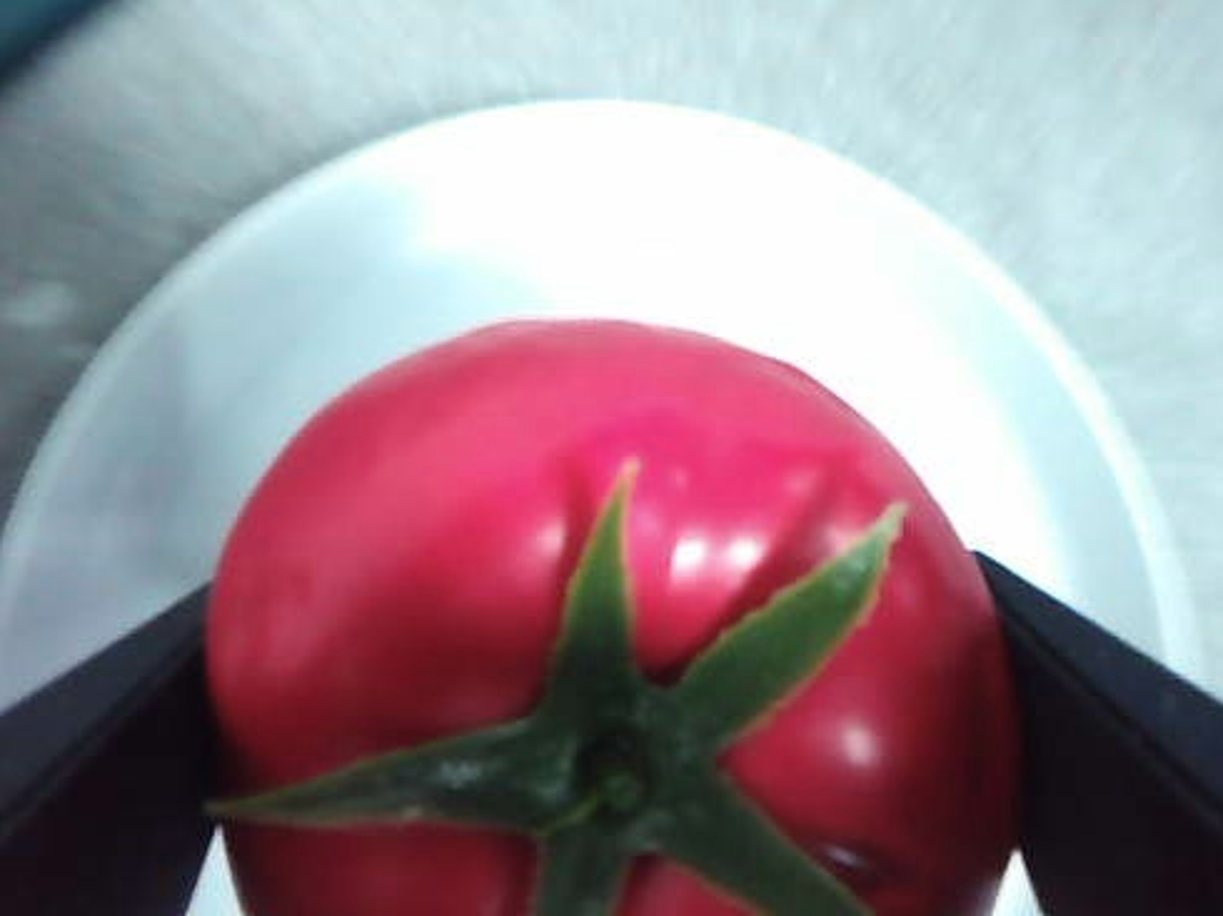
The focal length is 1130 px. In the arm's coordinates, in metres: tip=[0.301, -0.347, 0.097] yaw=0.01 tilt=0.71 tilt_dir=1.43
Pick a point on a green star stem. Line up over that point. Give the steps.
Green star stem: pixel (612, 752)
Going straight down, the gripper lands at: (624, 590)
Offset right in the picture: about -0.004 m
Offset up in the picture: about -0.016 m
Picture right, in the arm's axes = (cos(yaw), sin(yaw)) = (cos(0.01), sin(0.01)) = (1.000, 0.010)
Picture up, in the arm's axes = (-sin(yaw), cos(yaw)) = (-0.010, 1.000)
Move = offset right * picture right + offset up * picture up = -0.004 * (1.000, 0.010) + (-0.016) * (-0.010, 1.000) = (-0.004, -0.016) m
Target = tip + move = (0.301, -0.347) + (-0.004, -0.016) = (0.297, -0.363) m
Distance to move = sqrt((-0.004)^2 + (-0.016)^2) = 0.016 m
Lined up before the move (within 0.02 m)? 0.016 < 0.02, so yes
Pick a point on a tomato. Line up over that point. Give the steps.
Tomato: pixel (612, 592)
Going straight down, the gripper lands at: (624, 590)
Offset right in the picture: about -0.004 m
Offset up in the picture: about -0.003 m
Picture right, in the arm's axes = (cos(yaw), sin(yaw)) = (cos(0.01), sin(0.01)) = (1.000, 0.010)
Picture up, in the arm's axes = (-sin(yaw), cos(yaw)) = (-0.010, 1.000)
Move = offset right * picture right + offset up * picture up = -0.004 * (1.000, 0.010) + (-0.003) * (-0.010, 1.000) = (-0.004, -0.003) m
Target = tip + move = (0.301, -0.347) + (-0.004, -0.003) = (0.297, -0.350) m
Distance to move = sqrt((-0.004)^2 + (-0.003)^2) = 0.005 m
Lined up before the move (within 0.02 m)? 0.005 < 0.02, so yes
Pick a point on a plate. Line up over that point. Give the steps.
Plate: pixel (295, 315)
Going straight down, the gripper lands at: (624, 590)
Offset right in the picture: about -0.047 m
Offset up in the picture: about 0.053 m
Picture right, in the arm's axes = (cos(yaw), sin(yaw)) = (cos(0.01), sin(0.01)) = (1.000, 0.010)
Picture up, in the arm's axes = (-sin(yaw), cos(yaw)) = (-0.010, 1.000)
Move = offset right * picture right + offset up * picture up = -0.047 * (1.000, 0.010) + 0.053 * (-0.010, 1.000) = (-0.048, 0.053) m
Target = tip + move = (0.301, -0.347) + (-0.048, 0.053) = (0.253, -0.294) m
Distance to move = sqrt((-0.048)^2 + 0.053^2) = 0.072 m
Lined up before the move (within 0.02 m)? 0.072 >= 0.02, so no
